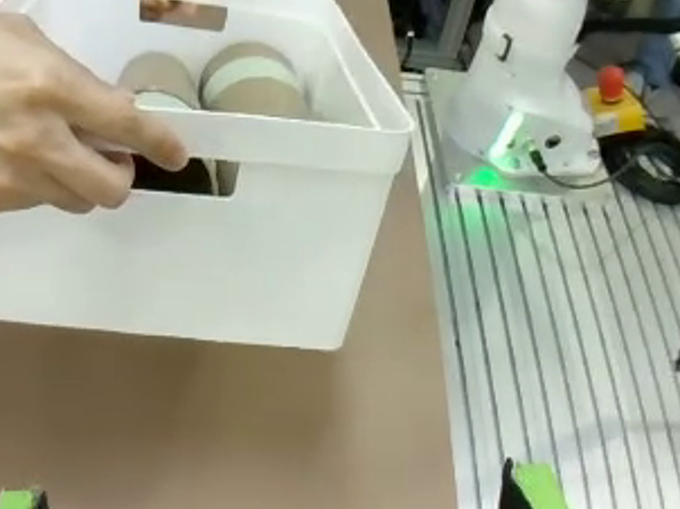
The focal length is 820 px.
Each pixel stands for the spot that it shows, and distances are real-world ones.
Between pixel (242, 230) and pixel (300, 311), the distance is 0.073 meters.
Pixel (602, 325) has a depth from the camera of 0.939 meters.
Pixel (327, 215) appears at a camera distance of 0.452 meters.
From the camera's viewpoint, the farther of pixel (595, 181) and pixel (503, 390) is pixel (595, 181).
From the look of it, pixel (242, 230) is 0.447 meters from the camera.
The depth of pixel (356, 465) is 0.598 meters.
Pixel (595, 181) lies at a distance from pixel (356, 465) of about 0.649 meters.
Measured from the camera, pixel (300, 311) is 0.494 meters away.
